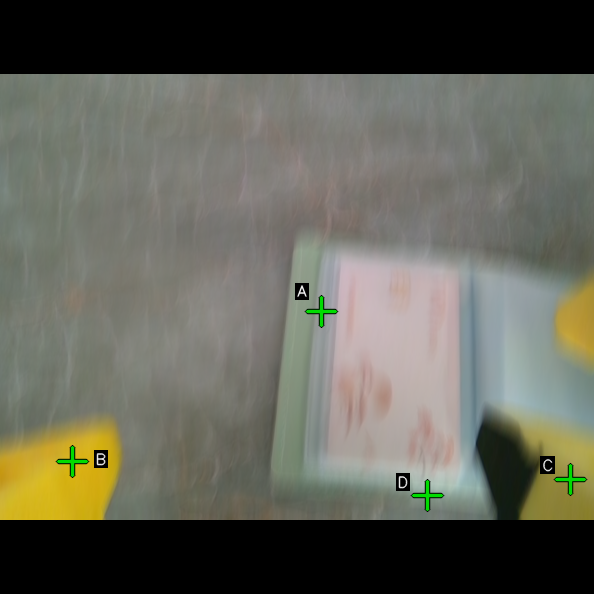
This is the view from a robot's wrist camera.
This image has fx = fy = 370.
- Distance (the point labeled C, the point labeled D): 96 millimeters
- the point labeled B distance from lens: 76 millimeters
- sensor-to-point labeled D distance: 146 millimeters
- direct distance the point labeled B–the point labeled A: 104 millimeters
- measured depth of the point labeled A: 157 millimeters
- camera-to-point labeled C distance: 64 millimeters
